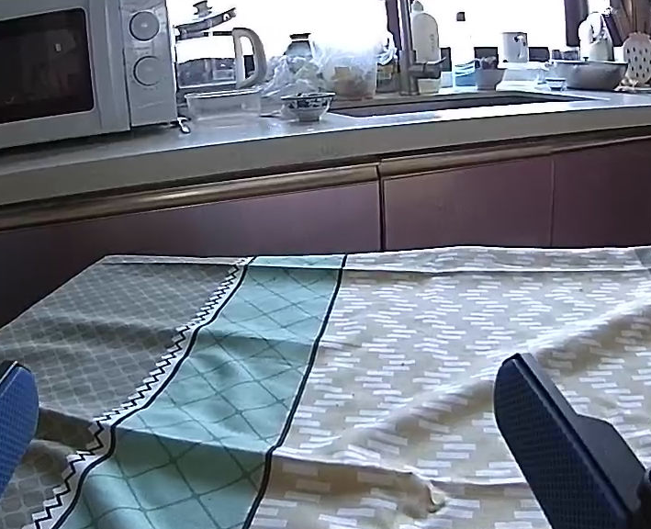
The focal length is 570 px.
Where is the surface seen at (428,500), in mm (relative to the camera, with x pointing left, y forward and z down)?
(-47, 232, 104)

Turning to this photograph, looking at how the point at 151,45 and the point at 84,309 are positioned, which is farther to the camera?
the point at 151,45

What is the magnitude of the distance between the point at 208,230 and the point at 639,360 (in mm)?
557

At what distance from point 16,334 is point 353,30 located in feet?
3.71

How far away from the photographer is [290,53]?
126.7 cm

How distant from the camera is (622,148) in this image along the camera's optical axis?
38.45 inches

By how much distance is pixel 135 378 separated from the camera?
0.34 meters

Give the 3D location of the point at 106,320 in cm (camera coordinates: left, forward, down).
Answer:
(16.2, 39.7, 4.4)

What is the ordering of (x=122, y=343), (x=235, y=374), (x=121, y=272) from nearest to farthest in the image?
(x=235, y=374), (x=122, y=343), (x=121, y=272)

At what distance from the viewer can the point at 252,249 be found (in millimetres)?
762

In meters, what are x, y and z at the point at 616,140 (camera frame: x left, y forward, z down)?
(-0.567, 0.966, -0.223)

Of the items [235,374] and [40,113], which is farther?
[40,113]

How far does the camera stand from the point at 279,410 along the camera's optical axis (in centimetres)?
30.5

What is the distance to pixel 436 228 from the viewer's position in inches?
33.82

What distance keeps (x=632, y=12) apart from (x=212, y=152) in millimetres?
1591

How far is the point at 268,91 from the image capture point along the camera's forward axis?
46.22 inches

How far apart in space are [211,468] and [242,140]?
0.54 meters

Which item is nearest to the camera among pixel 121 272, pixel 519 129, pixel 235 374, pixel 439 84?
pixel 235 374

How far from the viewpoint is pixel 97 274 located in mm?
500

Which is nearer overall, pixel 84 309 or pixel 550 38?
pixel 84 309

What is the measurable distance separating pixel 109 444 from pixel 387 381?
0.16 metres

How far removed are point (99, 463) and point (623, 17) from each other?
1.92 m

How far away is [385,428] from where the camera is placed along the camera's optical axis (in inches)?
10.89
